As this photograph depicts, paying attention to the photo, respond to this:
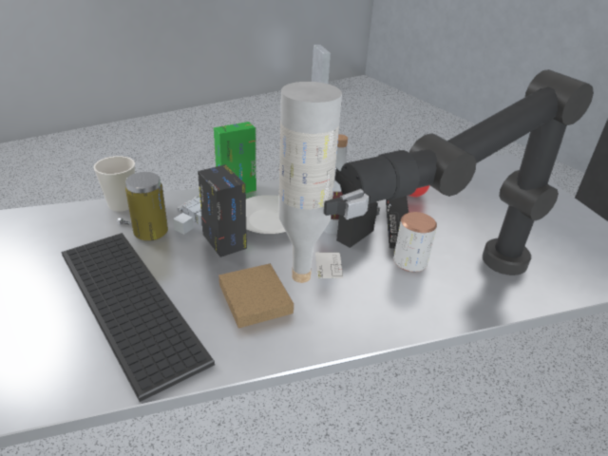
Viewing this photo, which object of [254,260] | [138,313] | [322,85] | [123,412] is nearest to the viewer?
[322,85]

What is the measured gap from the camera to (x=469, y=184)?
1395 mm

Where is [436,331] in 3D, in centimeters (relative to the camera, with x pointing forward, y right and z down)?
(92.9, 24.6, 19.1)

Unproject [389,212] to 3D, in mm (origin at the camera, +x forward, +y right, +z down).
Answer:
(1189, 204, -37)

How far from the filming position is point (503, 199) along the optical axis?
40.69 inches

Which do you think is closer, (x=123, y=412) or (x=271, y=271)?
(x=123, y=412)

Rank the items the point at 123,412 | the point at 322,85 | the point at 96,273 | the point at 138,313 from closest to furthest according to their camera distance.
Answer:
the point at 322,85, the point at 123,412, the point at 138,313, the point at 96,273

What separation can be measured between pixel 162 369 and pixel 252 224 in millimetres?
450

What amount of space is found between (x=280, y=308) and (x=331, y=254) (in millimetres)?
225

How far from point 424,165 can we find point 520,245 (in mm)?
417

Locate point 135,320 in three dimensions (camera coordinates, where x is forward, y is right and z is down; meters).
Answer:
(0.892, -0.300, 0.165)

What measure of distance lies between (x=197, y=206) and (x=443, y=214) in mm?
609

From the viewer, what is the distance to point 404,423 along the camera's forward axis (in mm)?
1765

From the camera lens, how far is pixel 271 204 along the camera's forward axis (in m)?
1.243

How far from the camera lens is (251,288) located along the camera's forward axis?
0.961m

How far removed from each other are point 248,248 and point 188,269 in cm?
14.1

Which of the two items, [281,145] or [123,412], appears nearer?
[281,145]

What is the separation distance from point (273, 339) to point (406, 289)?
0.992 feet

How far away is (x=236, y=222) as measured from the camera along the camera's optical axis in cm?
105.0

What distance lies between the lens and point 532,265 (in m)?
1.107

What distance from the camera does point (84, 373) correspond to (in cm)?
81.3

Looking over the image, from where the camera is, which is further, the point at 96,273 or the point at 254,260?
the point at 254,260

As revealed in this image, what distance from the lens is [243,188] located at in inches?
39.95
